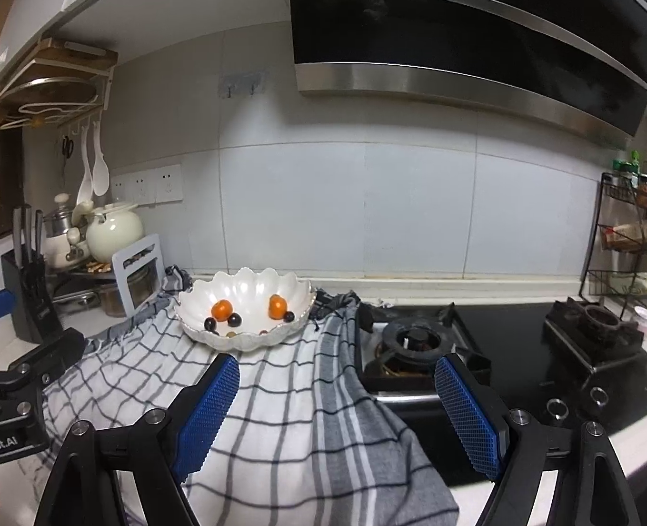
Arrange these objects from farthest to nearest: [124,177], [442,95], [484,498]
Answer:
[124,177] > [442,95] > [484,498]

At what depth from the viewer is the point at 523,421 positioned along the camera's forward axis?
0.06m

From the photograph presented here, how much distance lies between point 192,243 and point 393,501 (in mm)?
695

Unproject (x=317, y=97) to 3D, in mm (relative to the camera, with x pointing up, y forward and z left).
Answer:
(357, 562, 16)

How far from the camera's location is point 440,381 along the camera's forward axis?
105mm

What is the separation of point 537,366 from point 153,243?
88.1 cm

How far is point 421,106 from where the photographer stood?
550mm

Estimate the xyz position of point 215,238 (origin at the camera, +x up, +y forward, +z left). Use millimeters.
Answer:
(61, 693, 268)

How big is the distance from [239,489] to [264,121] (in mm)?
659

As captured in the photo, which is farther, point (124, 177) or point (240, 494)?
point (124, 177)

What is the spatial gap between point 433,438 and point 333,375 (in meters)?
0.18

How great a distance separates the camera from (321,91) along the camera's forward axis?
1.658 feet

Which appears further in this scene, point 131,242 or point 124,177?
point 124,177

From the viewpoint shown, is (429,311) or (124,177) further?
(124,177)

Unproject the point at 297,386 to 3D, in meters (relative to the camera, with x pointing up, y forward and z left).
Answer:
(-0.186, 0.417, 0.040)

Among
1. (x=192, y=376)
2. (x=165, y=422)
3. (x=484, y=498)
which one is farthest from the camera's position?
(x=192, y=376)

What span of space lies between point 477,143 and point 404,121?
0.584ft

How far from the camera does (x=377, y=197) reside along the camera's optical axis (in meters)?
0.63

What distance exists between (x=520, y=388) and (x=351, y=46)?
0.64 meters

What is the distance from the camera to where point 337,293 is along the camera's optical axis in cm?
63.7

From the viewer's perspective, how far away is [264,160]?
0.62 meters

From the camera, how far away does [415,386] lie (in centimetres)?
36.4

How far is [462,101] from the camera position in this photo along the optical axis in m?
0.48
